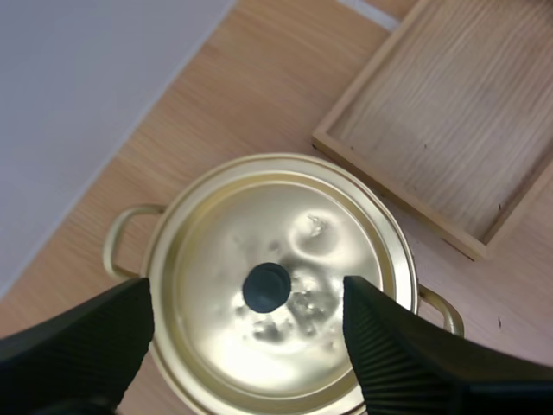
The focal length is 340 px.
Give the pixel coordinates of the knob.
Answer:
(266, 286)

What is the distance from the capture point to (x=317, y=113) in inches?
9.97

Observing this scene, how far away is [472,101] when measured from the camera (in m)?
0.237

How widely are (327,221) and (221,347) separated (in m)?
0.085

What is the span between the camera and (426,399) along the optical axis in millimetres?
61

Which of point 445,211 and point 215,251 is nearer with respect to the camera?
point 215,251

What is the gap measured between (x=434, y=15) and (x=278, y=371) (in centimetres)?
26.3

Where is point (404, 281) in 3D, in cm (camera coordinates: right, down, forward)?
(6.1, 3.7, 16.6)

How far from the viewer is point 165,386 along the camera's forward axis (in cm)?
24.4

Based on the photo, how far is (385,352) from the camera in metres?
0.078

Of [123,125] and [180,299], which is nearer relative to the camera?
[180,299]

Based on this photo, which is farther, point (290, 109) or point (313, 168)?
point (290, 109)

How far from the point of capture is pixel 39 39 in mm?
280

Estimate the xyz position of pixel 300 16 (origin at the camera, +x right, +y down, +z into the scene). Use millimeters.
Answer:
(14, -150, 263)

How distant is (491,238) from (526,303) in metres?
0.058

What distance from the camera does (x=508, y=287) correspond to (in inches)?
9.10

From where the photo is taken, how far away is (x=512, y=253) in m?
0.233

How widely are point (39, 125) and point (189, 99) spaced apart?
127 mm
